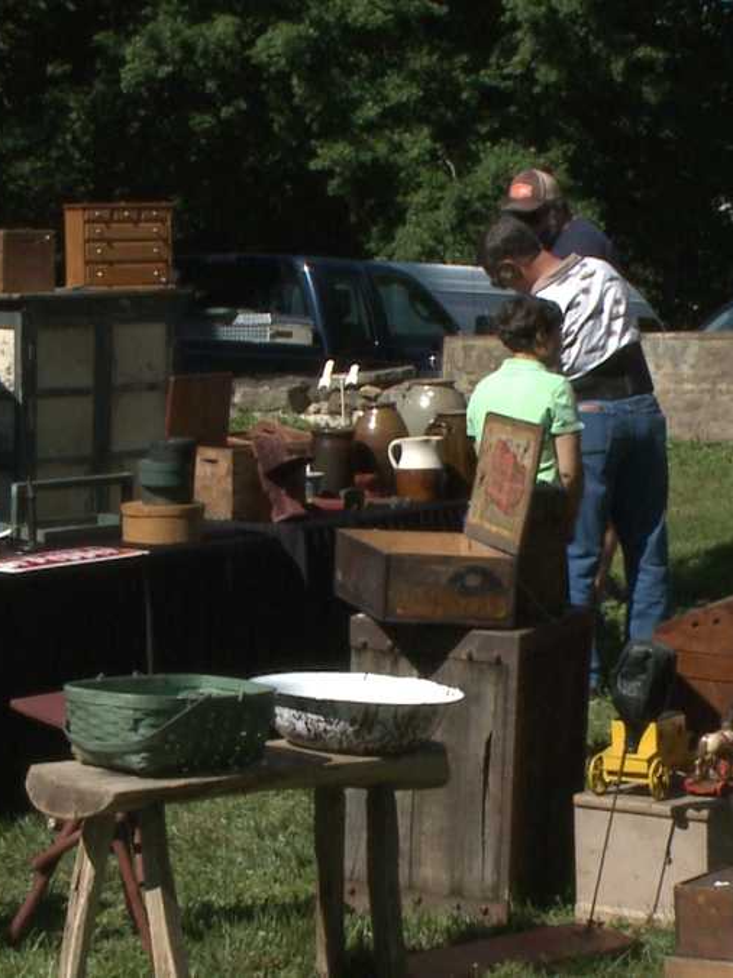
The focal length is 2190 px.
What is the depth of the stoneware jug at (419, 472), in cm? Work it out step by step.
Edge pixels: (417, 436), (417, 501)
Real size ≈ 24.3 cm
Apparent size = 501 - 436 = 65 px
Depth = focal length · real size / apparent size = 2190 · 24.3 / 65 = 818.7 cm
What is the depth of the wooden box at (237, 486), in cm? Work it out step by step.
Edge pixels: (232, 439), (232, 521)
Real size ≈ 28.4 cm
Apparent size = 521 - 439 = 82 px
Depth = focal length · real size / apparent size = 2190 · 28.4 / 82 = 758.5 cm
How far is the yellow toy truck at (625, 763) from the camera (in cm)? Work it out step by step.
Edge pixels: (587, 764), (690, 764)
Real size ≈ 25.0 cm
Apparent size = 690 - 587 = 103 px
Depth = focal length · real size / apparent size = 2190 · 25.0 / 103 = 531.6 cm
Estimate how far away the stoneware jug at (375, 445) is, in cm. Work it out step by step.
Edge pixels: (357, 416), (392, 489)
Real size ≈ 30.7 cm
Apparent size = √((392 - 357)² + (489 - 416)²) = 81 px
Depth = focal length · real size / apparent size = 2190 · 30.7 / 81 = 830.0 cm
